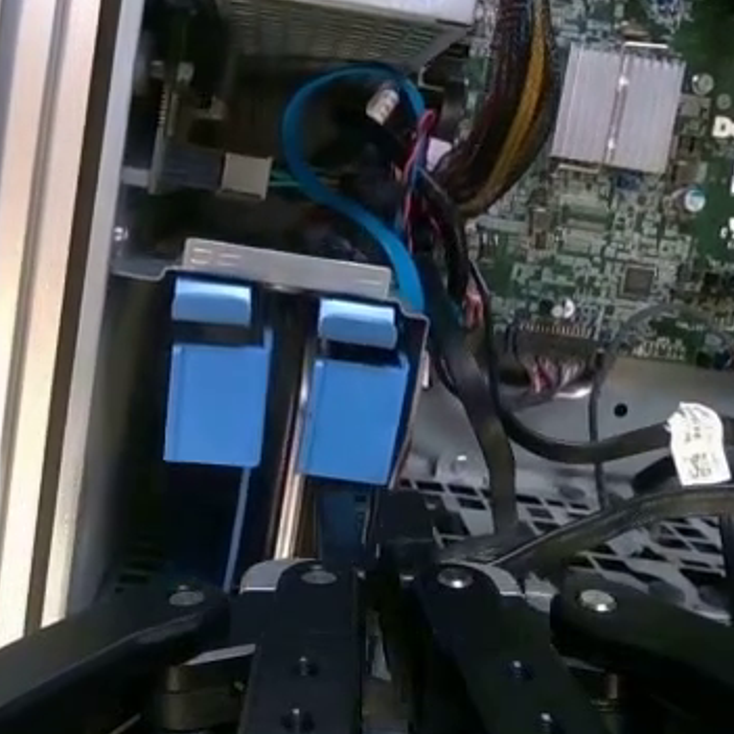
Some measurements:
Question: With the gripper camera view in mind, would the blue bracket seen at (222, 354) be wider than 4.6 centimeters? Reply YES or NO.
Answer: NO

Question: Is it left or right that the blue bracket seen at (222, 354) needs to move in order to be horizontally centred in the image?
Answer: Right

